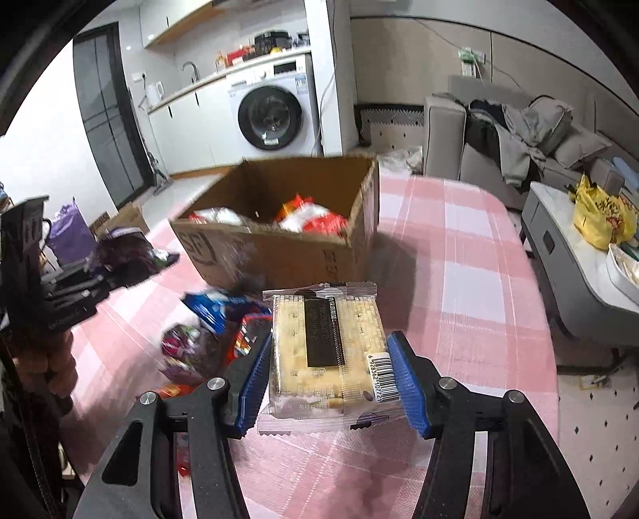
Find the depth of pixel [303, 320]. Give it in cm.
about 12.6 cm

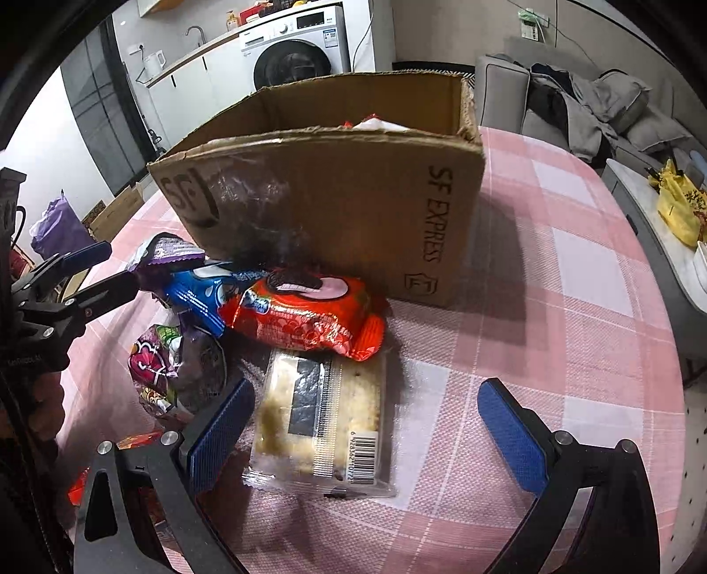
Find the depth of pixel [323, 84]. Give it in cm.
about 20.8 cm

